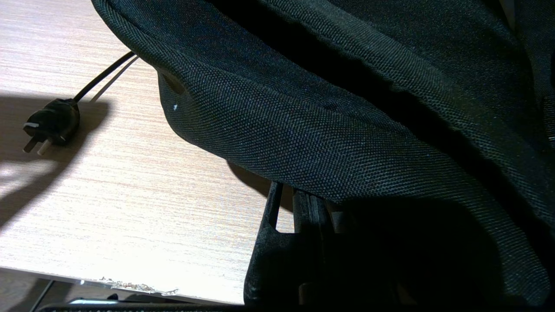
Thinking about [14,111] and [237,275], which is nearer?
[237,275]

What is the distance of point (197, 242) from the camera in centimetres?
21.0

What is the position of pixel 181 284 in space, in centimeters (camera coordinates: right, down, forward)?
(-6.7, 8.7, 19.6)

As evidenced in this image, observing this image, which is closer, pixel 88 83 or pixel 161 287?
pixel 161 287

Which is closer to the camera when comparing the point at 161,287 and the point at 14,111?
the point at 161,287

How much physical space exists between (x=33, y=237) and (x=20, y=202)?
0.03m

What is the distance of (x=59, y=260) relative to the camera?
20.2 cm

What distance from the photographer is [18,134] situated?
0.25m

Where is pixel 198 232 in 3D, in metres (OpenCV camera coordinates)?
(-0.060, 0.055, 0.213)

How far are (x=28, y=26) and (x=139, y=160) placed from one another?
0.23 metres

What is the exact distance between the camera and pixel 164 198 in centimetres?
22.5

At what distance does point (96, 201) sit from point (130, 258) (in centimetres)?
5.7

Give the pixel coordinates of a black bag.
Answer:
(347, 108)

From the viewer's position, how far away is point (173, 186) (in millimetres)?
230

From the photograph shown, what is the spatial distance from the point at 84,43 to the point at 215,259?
10.92 inches

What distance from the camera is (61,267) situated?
0.20 metres

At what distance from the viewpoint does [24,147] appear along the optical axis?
0.24 m

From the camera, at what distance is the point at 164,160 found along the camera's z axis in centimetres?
24.1
